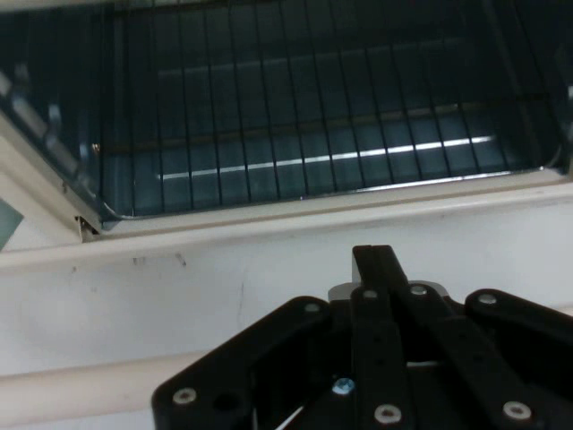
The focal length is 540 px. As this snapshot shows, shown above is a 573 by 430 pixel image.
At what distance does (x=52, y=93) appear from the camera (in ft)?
1.16

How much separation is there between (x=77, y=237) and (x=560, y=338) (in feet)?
1.16

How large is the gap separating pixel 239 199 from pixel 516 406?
0.36 m

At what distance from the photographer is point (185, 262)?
17.43 inches

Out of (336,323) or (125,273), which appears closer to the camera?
(336,323)

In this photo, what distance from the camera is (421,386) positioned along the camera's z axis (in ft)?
0.37

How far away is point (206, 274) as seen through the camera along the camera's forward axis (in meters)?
0.44

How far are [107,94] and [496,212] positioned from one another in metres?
0.35

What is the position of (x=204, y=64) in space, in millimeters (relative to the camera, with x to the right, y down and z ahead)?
(-77, -140, 506)

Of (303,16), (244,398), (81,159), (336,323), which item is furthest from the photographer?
(303,16)

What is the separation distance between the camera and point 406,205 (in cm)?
41.8

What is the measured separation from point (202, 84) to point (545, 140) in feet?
0.98

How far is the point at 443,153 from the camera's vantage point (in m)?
0.46

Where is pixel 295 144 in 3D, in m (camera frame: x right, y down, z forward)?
(0.008, -0.061, 0.469)

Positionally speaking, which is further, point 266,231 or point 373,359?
point 266,231

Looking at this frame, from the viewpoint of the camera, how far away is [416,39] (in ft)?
1.68

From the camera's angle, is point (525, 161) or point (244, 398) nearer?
point (244, 398)

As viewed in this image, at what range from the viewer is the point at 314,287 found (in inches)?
17.02

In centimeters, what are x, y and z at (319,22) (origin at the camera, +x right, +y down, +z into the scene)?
(3.1, -18.4, 52.4)

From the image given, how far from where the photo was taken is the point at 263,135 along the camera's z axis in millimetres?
474

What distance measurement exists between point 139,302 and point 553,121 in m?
0.36

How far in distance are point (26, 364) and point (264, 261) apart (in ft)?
0.64

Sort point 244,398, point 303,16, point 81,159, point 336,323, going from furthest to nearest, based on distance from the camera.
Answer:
point 303,16, point 81,159, point 336,323, point 244,398
